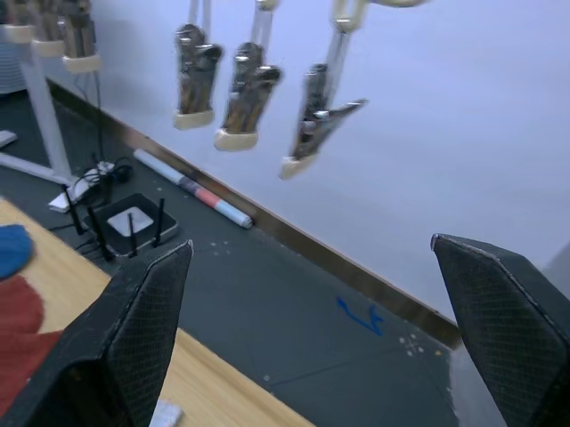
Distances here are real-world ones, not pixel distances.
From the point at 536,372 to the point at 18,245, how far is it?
1.266 ft

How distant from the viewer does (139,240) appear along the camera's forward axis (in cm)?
112.7

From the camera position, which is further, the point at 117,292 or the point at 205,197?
the point at 205,197

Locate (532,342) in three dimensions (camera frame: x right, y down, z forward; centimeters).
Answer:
(4.5, 2.4, 6.3)

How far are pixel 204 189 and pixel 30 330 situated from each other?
115.5 centimetres

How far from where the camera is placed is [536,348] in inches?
2.45

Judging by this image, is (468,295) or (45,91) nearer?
(468,295)

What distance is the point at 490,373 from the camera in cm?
7.7

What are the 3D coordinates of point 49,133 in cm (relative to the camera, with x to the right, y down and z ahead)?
(-77.7, -26.1, 113.9)

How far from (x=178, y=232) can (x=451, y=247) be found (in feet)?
4.101

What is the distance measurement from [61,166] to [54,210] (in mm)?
158

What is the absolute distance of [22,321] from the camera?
0.266 meters

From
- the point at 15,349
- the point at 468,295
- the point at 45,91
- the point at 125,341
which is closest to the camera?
the point at 125,341

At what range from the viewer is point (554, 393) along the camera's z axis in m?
0.060

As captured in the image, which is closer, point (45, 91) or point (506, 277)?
point (506, 277)

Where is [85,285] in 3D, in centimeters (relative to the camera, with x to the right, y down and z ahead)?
(-17.1, 6.2, 29.7)

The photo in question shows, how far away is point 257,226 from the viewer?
1.366m

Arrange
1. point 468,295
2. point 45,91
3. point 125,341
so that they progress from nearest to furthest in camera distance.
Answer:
1. point 125,341
2. point 468,295
3. point 45,91

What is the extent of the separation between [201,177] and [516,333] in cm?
140.4

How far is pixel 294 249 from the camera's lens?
131.8 cm

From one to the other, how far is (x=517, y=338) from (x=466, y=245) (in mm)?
27

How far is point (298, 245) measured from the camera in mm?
1298

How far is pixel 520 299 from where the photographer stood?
0.066m
